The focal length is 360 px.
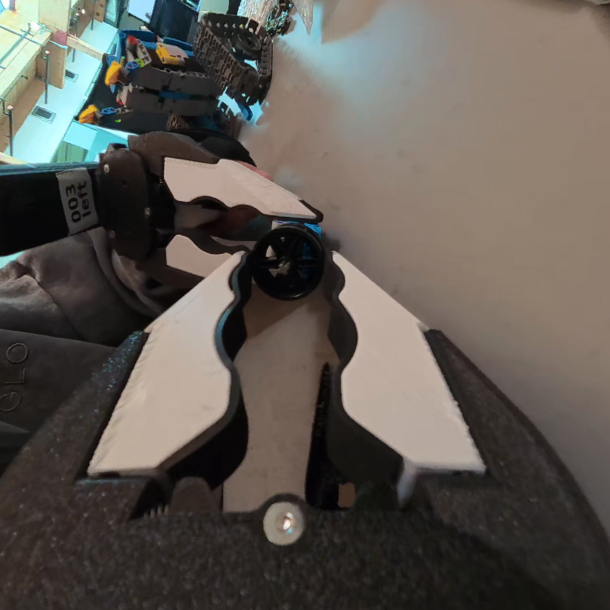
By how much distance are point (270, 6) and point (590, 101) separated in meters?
0.484

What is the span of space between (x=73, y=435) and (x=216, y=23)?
0.478 meters

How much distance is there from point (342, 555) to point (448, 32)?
8.08 inches

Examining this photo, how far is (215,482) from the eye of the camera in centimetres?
7.5

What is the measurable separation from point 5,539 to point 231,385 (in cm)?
4.2

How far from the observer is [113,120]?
38.7 centimetres

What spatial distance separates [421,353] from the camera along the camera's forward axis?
8.8 centimetres

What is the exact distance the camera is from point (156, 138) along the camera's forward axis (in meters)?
0.207

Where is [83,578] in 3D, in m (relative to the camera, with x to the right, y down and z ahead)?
(-0.029, 0.035, 0.046)

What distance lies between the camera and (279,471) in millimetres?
202

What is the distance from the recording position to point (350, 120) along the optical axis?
0.730 ft

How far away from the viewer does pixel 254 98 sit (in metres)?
0.402

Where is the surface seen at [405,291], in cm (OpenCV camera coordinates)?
(4.1, -0.6, 15.3)

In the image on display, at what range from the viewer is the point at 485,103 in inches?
5.43

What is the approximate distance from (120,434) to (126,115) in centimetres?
44.4

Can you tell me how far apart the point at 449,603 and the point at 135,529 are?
0.137 feet

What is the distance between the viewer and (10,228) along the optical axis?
18.1 cm

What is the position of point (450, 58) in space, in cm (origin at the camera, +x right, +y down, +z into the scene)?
(6.4, -11.0, 16.0)

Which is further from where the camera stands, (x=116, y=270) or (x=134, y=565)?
(x=116, y=270)

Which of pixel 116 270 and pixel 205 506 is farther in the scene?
pixel 116 270
